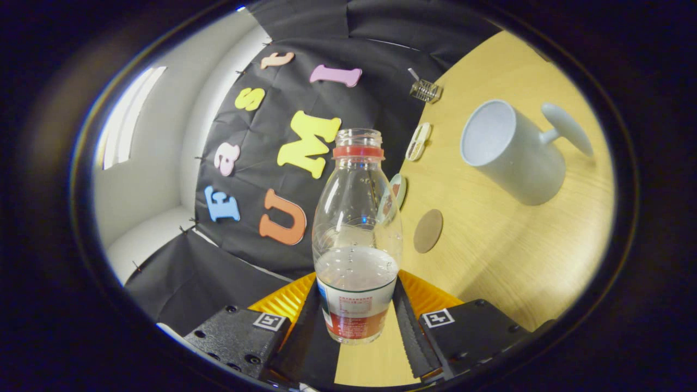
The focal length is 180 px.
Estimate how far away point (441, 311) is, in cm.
6.9
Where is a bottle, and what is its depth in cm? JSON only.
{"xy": [356, 227], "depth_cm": 9.7}
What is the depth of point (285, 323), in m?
0.065
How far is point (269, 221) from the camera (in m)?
0.963
